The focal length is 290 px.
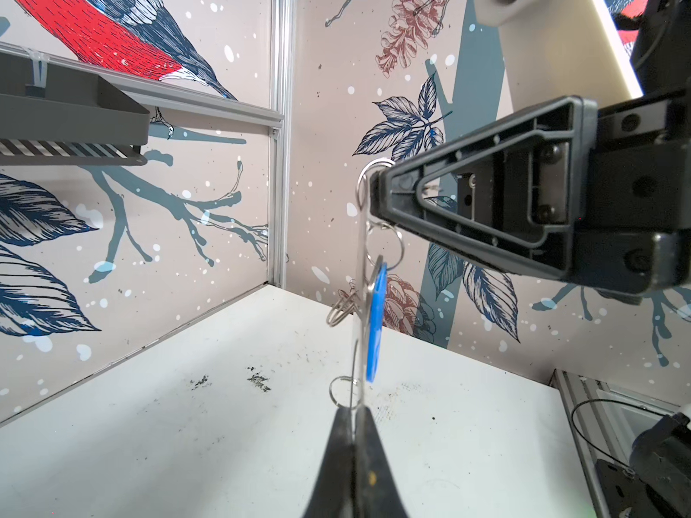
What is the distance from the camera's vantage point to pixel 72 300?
18.34 inches

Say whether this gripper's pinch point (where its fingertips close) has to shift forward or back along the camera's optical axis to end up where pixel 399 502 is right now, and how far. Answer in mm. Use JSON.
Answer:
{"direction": "back", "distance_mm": 33}

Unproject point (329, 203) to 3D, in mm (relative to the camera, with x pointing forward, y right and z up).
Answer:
(745, -40, 134)

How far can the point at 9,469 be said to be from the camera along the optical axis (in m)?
0.345

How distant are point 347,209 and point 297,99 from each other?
0.280 metres

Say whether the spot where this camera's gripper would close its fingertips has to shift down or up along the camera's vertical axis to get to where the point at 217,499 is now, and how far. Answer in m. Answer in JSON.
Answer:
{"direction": "down", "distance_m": 0.204}

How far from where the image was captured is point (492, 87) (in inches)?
20.40

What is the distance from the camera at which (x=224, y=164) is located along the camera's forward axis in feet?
2.146

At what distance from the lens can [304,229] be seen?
0.805m

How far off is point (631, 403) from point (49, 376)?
98.2 cm

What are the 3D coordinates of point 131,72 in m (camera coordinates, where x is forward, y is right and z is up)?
(0.464, -0.340, 0.277)

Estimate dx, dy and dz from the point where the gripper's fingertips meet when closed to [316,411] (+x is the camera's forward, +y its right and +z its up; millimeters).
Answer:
(363, -46, -171)

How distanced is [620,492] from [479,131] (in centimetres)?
52.8

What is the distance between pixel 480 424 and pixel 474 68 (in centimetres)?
57.7

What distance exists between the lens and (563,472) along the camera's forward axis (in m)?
0.408

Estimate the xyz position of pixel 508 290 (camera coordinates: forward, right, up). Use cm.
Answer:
(60.9, 34.3, -6.2)

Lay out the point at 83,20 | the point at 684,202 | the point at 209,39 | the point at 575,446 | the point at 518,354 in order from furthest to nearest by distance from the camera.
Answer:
1. the point at 518,354
2. the point at 209,39
3. the point at 575,446
4. the point at 83,20
5. the point at 684,202

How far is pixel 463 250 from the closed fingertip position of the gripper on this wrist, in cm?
7.1

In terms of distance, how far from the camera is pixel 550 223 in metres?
0.111

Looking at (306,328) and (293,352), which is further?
(306,328)

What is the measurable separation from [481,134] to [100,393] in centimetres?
58.9

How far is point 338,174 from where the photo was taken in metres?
0.710

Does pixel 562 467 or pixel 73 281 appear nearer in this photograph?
pixel 562 467

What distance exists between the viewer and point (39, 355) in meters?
0.441

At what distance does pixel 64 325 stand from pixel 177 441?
26.0 cm

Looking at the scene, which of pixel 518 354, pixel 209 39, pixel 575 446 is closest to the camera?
pixel 575 446

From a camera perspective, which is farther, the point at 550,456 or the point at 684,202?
the point at 550,456
